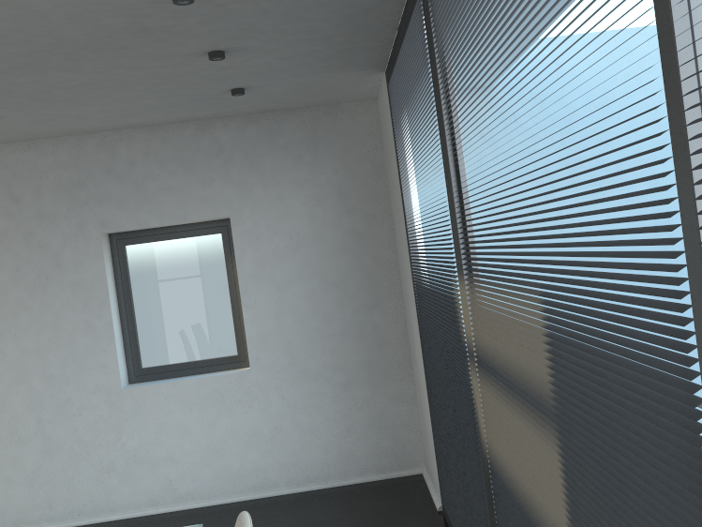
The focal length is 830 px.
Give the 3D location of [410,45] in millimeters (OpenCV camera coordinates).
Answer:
(260, -957, 3633)

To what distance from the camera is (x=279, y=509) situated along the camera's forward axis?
5593 mm

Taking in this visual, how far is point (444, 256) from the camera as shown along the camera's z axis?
3.51 meters

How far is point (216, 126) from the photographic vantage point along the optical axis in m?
5.92

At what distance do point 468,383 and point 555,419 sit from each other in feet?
4.40

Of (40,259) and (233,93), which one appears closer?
(233,93)

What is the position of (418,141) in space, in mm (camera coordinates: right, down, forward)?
(323, -584, 3952)

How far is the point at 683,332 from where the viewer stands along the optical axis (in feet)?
3.71

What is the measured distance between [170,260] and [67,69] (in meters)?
2.23

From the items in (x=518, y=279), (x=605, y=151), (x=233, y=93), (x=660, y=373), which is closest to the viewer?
(x=660, y=373)

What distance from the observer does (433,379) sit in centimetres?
457

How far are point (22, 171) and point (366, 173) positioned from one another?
2396mm

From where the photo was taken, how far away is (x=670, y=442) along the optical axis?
121cm

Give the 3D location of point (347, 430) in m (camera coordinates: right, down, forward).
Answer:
(-0.02, 1.20, 5.97)

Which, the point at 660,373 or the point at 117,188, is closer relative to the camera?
the point at 660,373

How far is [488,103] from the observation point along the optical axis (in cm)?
232

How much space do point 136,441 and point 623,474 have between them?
16.3ft

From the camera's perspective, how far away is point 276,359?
19.5ft

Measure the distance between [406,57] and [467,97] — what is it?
1.33m

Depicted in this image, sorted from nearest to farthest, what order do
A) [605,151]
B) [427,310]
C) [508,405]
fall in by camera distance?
1. [605,151]
2. [508,405]
3. [427,310]

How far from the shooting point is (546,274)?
6.32 feet

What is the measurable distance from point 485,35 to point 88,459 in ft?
15.5

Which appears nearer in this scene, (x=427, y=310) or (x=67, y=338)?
(x=427, y=310)
